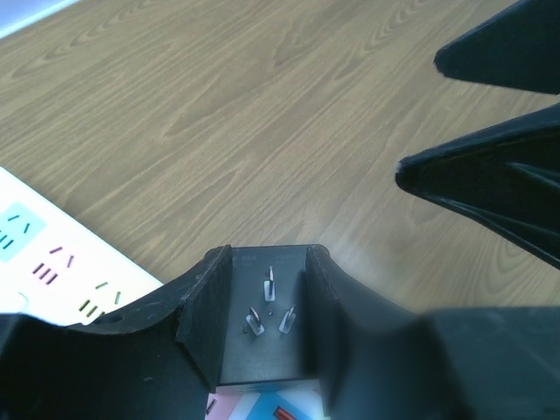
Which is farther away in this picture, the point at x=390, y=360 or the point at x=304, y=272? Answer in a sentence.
I'd go with the point at x=304, y=272.

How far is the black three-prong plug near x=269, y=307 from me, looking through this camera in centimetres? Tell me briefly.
Around 14.8 centimetres.

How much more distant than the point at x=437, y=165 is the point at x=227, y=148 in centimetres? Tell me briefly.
Estimated 18.7 centimetres.

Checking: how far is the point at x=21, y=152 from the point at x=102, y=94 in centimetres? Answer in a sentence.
I get 8.8 centimetres.

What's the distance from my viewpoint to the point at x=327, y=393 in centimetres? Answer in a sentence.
Its depth is about 8.3 centimetres.

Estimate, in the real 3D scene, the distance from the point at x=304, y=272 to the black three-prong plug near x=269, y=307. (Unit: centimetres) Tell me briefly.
Best guess: 2.3 centimetres.

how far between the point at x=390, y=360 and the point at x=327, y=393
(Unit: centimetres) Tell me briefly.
Roughly 4.5 centimetres.

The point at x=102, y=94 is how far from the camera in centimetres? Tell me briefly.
Somewhere near 32.3 centimetres.

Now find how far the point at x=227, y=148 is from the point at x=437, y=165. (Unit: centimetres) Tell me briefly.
About 21.5 centimetres apart.

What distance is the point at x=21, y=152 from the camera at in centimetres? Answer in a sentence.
Its depth is about 29.0 centimetres.

